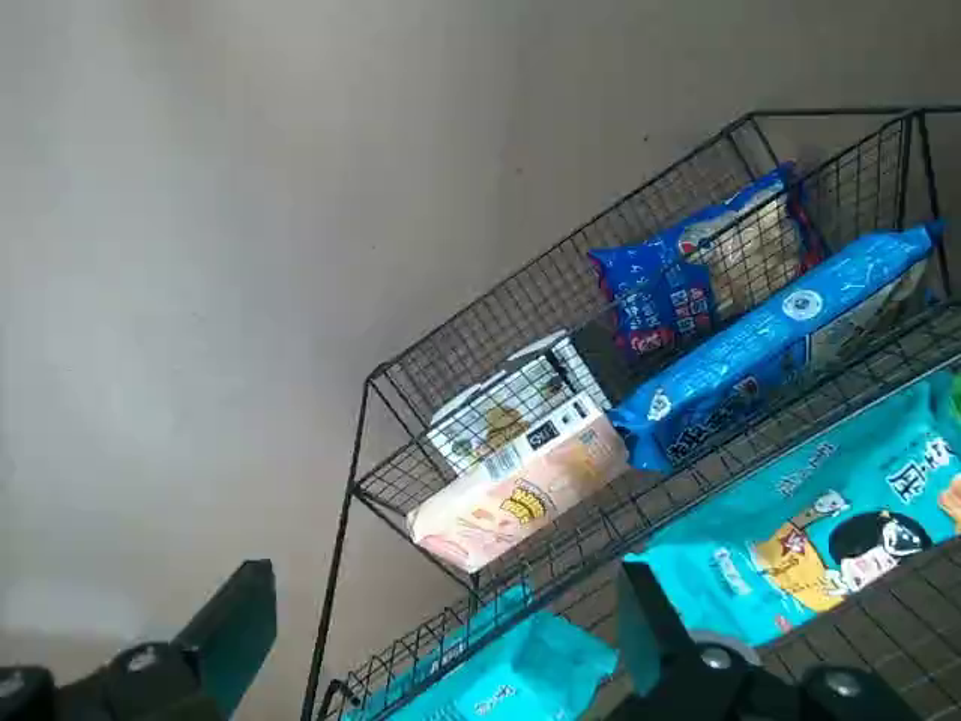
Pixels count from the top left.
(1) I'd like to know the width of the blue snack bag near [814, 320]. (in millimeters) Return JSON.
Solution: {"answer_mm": 49}
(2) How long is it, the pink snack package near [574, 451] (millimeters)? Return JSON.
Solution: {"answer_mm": 150}
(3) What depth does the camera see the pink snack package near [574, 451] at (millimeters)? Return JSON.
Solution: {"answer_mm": 385}
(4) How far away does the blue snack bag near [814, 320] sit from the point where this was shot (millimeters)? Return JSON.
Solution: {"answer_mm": 353}
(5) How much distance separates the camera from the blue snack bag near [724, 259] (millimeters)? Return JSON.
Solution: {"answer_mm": 493}
